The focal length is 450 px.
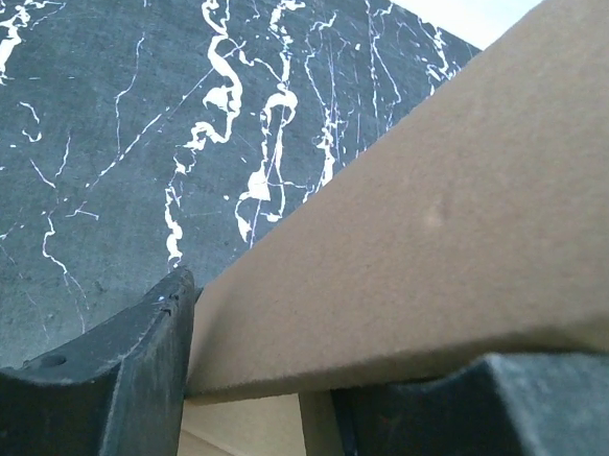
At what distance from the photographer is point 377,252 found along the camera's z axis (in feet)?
0.259

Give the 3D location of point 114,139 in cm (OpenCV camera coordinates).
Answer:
(-9.6, -4.5, 21.7)

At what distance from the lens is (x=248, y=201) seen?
245mm

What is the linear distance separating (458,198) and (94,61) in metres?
0.229

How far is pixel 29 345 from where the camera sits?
16.1 centimetres

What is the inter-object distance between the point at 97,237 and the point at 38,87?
0.279ft

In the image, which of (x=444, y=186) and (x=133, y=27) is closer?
(x=444, y=186)

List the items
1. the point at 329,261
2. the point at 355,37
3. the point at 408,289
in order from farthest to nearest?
the point at 355,37 > the point at 329,261 > the point at 408,289

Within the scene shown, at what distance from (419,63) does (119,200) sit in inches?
11.97

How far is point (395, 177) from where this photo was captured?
9.0 centimetres

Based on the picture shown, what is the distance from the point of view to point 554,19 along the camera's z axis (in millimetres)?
73

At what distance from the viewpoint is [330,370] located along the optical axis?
6.9 cm

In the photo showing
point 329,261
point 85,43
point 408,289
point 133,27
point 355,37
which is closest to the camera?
point 408,289

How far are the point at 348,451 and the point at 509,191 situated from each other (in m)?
0.043

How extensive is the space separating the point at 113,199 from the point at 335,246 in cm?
14.7

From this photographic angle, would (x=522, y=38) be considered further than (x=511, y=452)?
Yes

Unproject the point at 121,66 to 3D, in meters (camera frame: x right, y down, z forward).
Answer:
(-0.101, -0.090, 0.239)

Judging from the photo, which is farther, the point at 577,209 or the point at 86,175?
the point at 86,175

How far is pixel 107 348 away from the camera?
0.268ft

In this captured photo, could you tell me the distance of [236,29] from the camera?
302 mm

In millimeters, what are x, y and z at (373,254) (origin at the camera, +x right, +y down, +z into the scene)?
(12, 4, 80)

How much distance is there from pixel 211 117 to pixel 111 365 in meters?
0.208

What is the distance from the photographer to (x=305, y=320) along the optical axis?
0.280 feet
